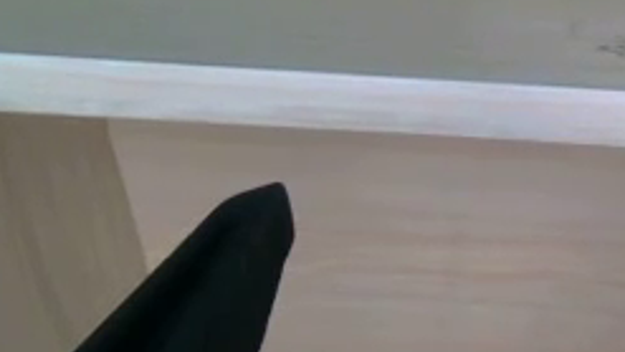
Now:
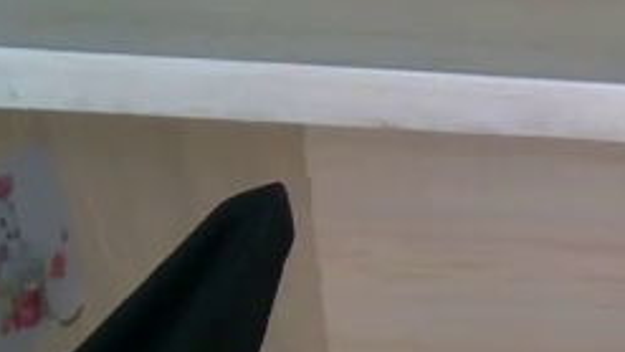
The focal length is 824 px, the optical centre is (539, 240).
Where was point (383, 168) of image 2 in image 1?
[185, 154]
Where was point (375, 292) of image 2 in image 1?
hidden
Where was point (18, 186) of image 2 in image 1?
out of view
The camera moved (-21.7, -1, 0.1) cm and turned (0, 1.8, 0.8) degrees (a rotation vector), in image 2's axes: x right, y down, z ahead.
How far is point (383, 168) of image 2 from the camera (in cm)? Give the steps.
Same point in image 1: (185, 154)
Lens distortion: small
Without the rotation = (185, 154) rotated by (0, -1.8, -0.8) degrees = (153, 158)
Parallax in x = 153 - 383 = -230 px
Pixels from centre = 153 - 539 = -386 px
Depth = (focal length * move right - pixels from centre * move ahead) / parallax = (824 * (-21.7) - (-386) * 0.1) / (-230) = (-17880.8 - (-38.6)) / (-230) = -17842.2 / (-230) = 77.6 cm
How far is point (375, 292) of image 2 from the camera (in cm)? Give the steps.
Same point in image 1: hidden, so can't triangulate
Depth by eye: about 86.8 cm
